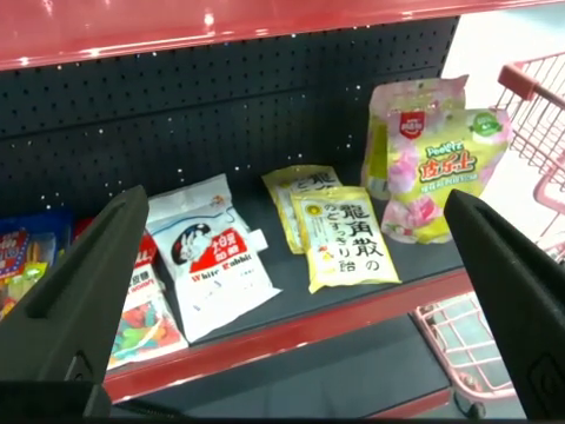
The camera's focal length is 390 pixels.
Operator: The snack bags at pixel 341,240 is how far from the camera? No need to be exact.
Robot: I'd estimate 23 in.
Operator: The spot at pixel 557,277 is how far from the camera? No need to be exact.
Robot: I'd estimate 4 in.
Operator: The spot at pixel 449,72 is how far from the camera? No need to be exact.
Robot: I'd estimate 28 in.
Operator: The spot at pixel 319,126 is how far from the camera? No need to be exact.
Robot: I'd estimate 27 in.
